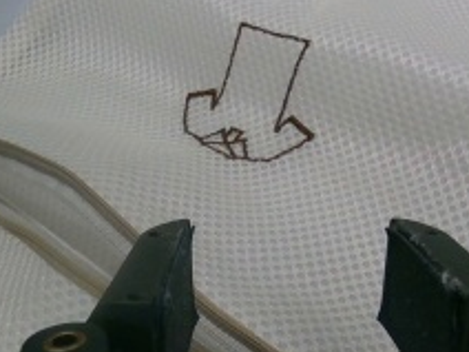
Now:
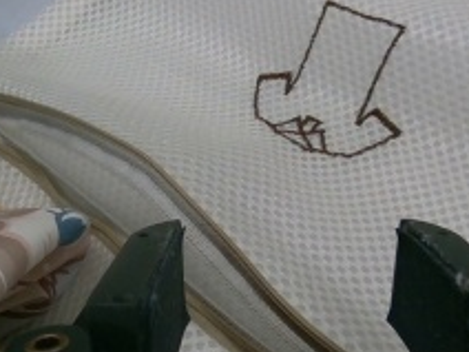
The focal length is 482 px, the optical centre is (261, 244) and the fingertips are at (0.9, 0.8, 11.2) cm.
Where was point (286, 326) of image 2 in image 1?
[218, 329]
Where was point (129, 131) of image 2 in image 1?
[68, 154]
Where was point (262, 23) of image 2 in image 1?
[187, 46]
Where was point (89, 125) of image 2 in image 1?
[31, 151]
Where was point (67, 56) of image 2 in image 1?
[12, 89]
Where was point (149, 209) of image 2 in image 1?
[81, 223]
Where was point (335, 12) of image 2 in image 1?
[248, 32]
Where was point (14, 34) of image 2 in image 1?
out of view
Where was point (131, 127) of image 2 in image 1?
[70, 149]
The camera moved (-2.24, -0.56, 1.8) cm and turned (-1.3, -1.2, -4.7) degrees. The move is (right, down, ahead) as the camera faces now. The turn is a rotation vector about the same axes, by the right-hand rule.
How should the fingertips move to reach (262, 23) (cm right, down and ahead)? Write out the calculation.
In image 1: (187, 46)
Lens distortion: small
With the camera's turn undone = (187, 46) rotated by (1.3, 1.2, 4.7) degrees = (214, 29)
Parallax in x = 214 - 262 = -48 px
Pixels from centre = 214 - 261 = -47 px
Depth = (focal length * move right - pixels from centre * move ahead) / parallax = (482 * (-2.24) - (-47) * 1.8) / (-48) = (-1079.68 - (-84.6)) / (-48) = -995.08 / (-48) = 20.7 cm
Right of the camera = (x - centre x) * depth / focal length = (262 - 261) * 20.7 / 482 = 0.0 cm
Down from the camera = (y - centre y) * depth / focal length = (23 - 244) * 20.7 / 482 = -9.5 cm
Offset = (right, down, depth) - fingertips = (0.0, -9.5, 20.7) - (0.9, 0.8, 11.2) = (-0.9, -10.3, 9.5) cm
Between the fingers? no
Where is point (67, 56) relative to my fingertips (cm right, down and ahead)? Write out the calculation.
In image 1: (12, 89)
Lens distortion: small
With the camera's turn undone = (12, 89) rotated by (1.3, 1.2, 4.7) degrees = (37, 59)
Parallax in x = 37 - 67 = -30 px
Pixels from centre = 37 - 261 = -224 px
Depth = (focal length * move right - pixels from centre * move ahead) / parallax = (482 * (-2.24) - (-224) * 1.8) / (-30) = (-1079.68 - (-403.2)) / (-30) = -676.48 / (-30) = 22.5 cm
Right of the camera = (x - centre x) * depth / focal length = (67 - 261) * 22.5 / 482 = -9.1 cm
Down from the camera = (y - centre y) * depth / focal length = (56 - 244) * 22.5 / 482 = -8.8 cm
Offset = (right, down, depth) - fingertips = (-9.1, -8.8, 22.5) - (0.9, 0.8, 11.2) = (-10.0, -9.6, 11.3) cm
Between the fingers? no
